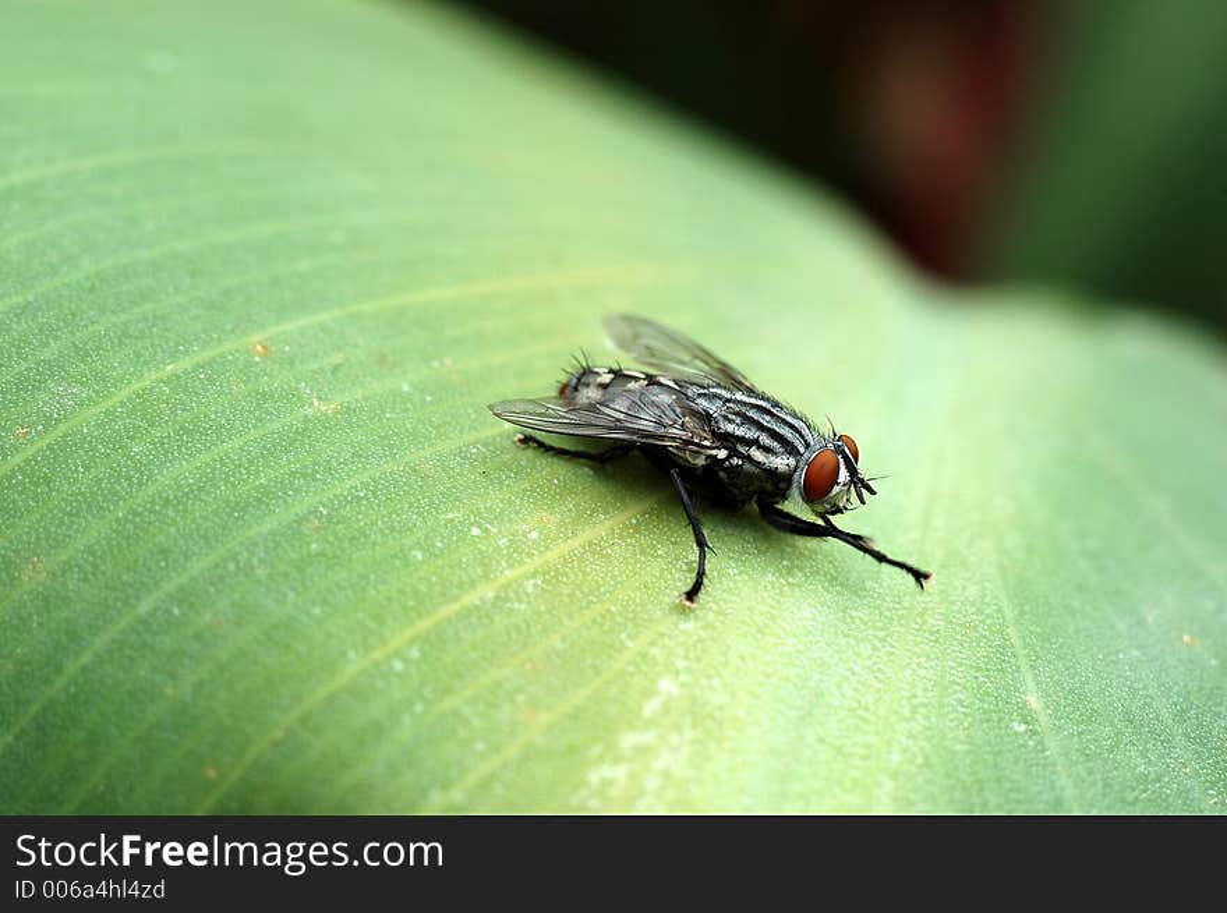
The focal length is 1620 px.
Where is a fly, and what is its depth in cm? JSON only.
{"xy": [707, 436], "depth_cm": 4.8}
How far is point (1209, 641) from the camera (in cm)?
4.8
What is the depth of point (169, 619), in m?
0.039
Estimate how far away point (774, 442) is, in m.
0.048
